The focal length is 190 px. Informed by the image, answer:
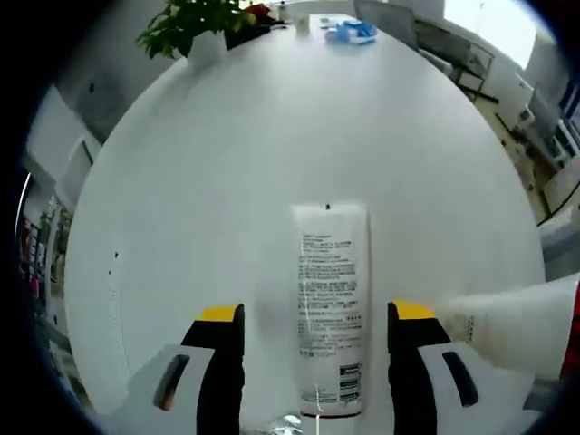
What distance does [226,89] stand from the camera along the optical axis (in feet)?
0.88

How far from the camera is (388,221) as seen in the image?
0.15m

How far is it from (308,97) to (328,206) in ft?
0.56

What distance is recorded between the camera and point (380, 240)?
0.471ft

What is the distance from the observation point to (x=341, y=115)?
0.656 feet

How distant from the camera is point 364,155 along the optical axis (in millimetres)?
174

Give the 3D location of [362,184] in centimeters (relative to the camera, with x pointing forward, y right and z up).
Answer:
(16.3, 4.7, 3.5)

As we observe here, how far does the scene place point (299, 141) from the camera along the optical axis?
18.9cm

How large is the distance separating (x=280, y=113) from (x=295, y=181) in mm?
112

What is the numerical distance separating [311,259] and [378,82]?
28.6 centimetres

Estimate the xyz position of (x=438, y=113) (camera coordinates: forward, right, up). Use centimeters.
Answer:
(19.3, 18.3, 15.6)

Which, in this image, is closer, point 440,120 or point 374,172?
point 374,172

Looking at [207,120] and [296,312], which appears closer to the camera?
[296,312]

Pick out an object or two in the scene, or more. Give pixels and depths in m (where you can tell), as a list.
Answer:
- potted plant (186,23)
- white tube (331,308): 0.129 m
- white table (272,154): 0.187 m
- white bottle (517,326)

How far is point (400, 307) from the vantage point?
0.09 m

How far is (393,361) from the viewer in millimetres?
72

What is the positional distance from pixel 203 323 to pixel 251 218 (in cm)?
10.1

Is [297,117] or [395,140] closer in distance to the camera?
[395,140]
